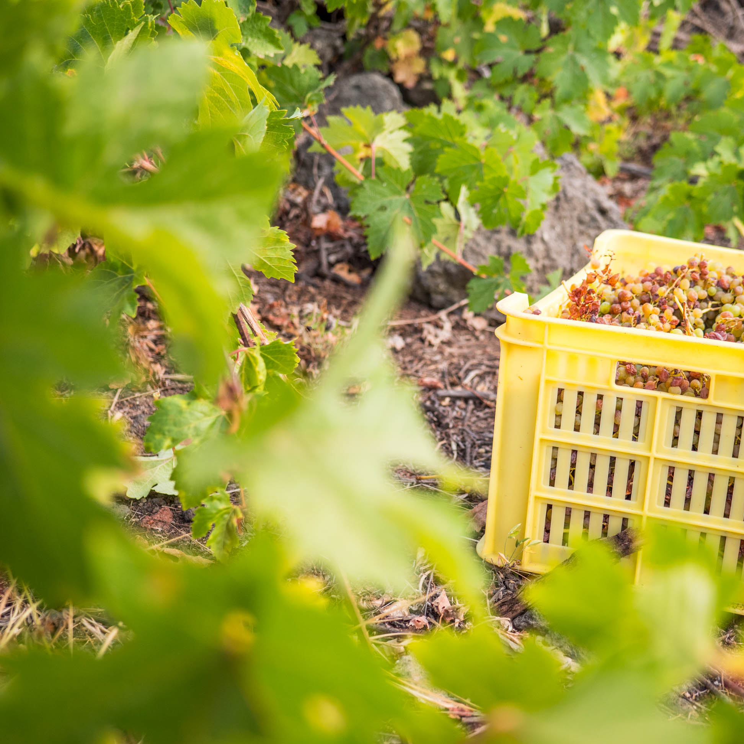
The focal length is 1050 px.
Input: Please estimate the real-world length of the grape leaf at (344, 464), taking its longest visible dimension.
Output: Approximately 141 mm.
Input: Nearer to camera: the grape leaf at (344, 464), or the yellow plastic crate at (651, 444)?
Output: The grape leaf.
